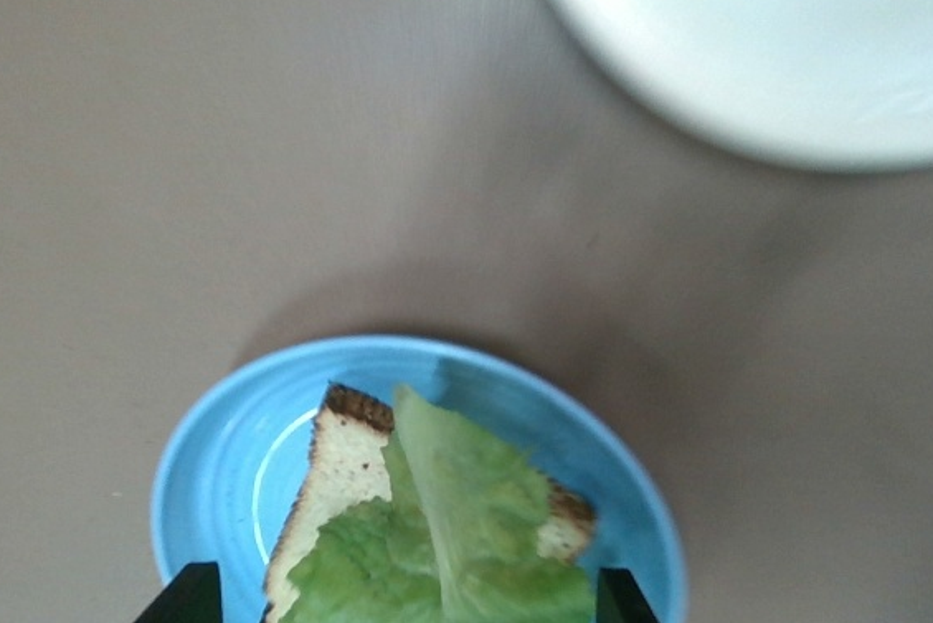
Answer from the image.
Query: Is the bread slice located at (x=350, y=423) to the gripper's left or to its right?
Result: left
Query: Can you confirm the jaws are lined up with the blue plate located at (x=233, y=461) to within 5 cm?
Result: no
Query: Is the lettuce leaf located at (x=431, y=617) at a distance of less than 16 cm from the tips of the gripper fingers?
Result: yes
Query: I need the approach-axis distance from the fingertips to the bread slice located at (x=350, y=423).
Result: 6.7 cm
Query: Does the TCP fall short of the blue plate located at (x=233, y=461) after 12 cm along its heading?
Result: no
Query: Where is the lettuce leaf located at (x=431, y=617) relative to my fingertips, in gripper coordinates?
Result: 0.3 cm right, 4.4 cm down and 6.0 cm forward
